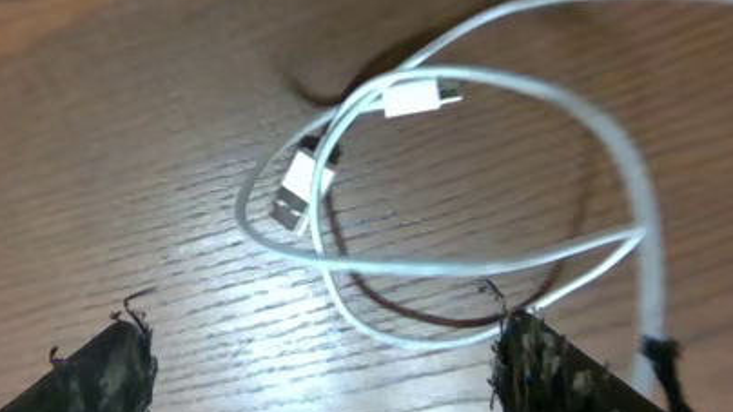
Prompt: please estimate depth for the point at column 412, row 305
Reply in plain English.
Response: The point at column 412, row 305 appears at a camera distance of 210 mm.

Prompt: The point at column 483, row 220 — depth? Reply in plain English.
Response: From the viewpoint of this photo, the point at column 483, row 220 is 198 mm away.

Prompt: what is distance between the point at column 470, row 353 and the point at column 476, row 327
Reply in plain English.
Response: Between the point at column 470, row 353 and the point at column 476, row 327, the distance is 10 mm.

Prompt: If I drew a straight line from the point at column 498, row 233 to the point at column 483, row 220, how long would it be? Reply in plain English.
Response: As the crow flies, the point at column 498, row 233 to the point at column 483, row 220 is 7 mm.

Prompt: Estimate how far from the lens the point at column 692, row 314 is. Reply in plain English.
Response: The depth of the point at column 692, row 314 is 211 mm.

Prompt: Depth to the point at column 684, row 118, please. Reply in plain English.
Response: The scene depth at the point at column 684, row 118 is 186 mm.

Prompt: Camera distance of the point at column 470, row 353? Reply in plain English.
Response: The camera sees the point at column 470, row 353 at a depth of 217 mm.

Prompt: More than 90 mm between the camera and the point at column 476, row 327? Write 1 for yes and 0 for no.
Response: 1

